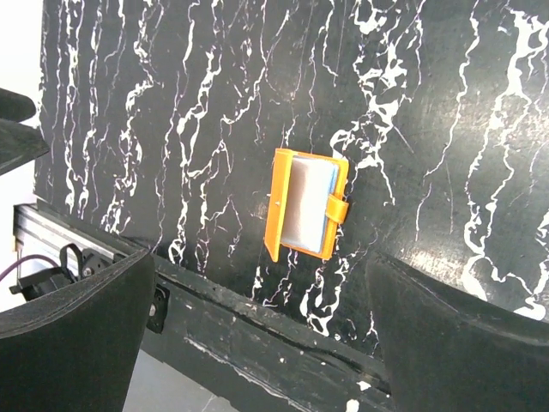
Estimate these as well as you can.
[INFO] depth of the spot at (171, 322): 20.6 inches.
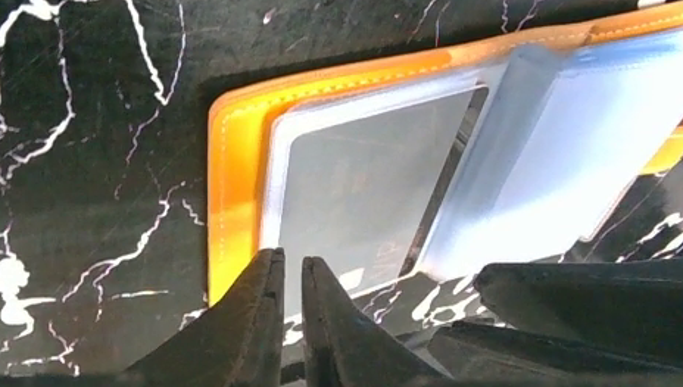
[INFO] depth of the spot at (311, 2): 4.9 inches.
